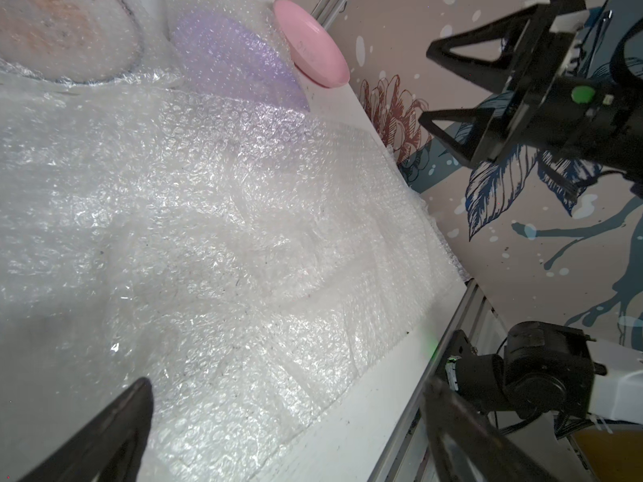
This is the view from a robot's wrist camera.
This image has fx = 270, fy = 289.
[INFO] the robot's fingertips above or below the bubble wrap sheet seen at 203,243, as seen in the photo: below
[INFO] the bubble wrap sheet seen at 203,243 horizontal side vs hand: left
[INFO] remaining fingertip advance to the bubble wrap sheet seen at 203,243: 15 cm
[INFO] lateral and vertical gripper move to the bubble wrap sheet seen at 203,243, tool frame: 8 cm left, then 3 cm down
